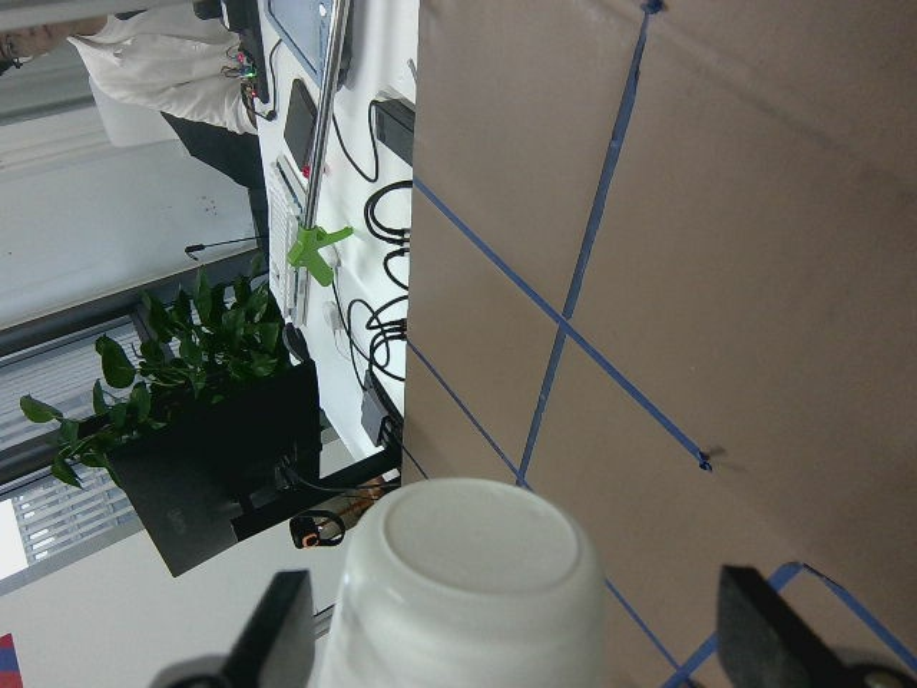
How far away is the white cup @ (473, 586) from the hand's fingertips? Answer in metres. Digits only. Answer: 0.027
